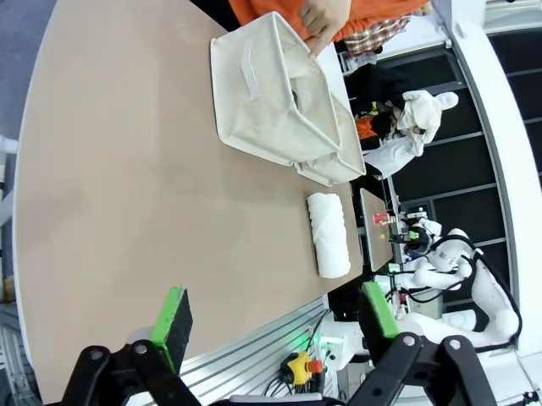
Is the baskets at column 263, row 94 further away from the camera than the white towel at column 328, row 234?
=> no
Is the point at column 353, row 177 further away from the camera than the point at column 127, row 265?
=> yes
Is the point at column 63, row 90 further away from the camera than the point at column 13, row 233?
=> yes
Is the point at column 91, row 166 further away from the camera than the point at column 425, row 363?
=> yes
